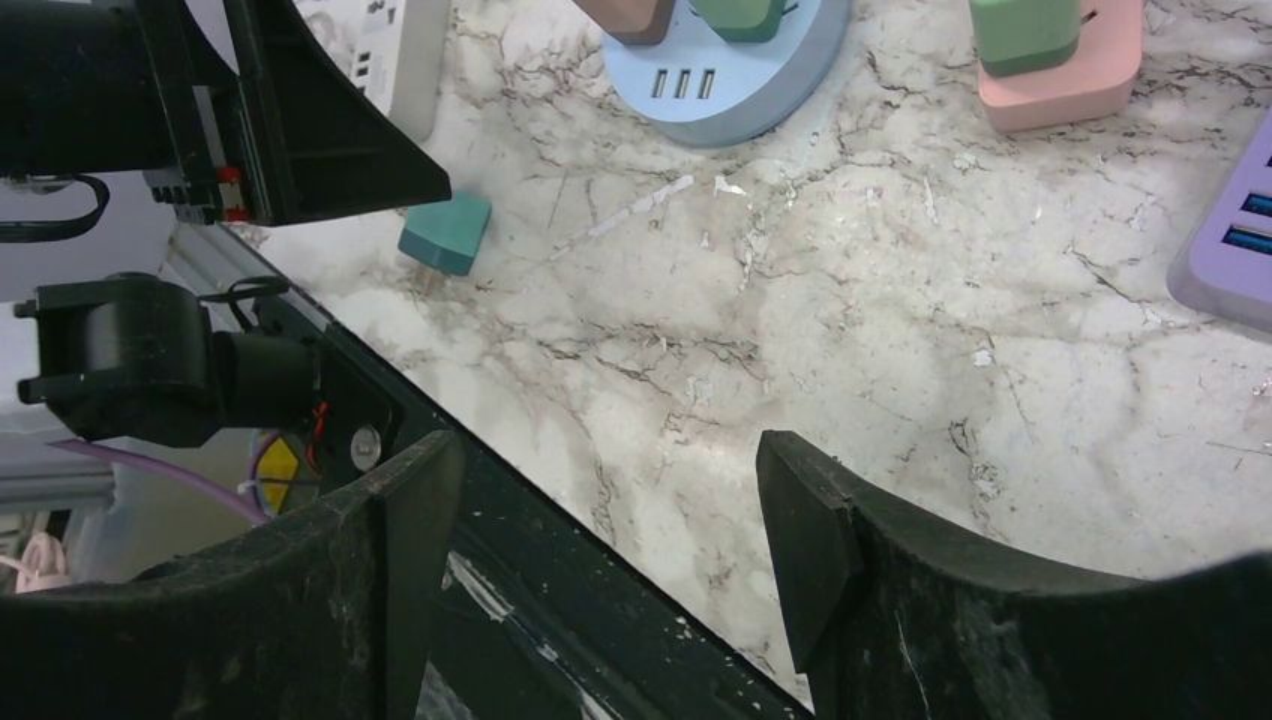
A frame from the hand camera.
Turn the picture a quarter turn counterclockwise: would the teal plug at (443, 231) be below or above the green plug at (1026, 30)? below
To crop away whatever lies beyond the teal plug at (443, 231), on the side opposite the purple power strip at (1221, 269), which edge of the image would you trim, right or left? left
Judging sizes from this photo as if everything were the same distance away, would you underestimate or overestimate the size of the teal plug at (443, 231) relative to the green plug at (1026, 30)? underestimate
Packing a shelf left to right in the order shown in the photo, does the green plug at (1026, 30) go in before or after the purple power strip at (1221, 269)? before
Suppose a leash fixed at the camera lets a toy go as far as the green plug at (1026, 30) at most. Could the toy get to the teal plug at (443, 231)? no
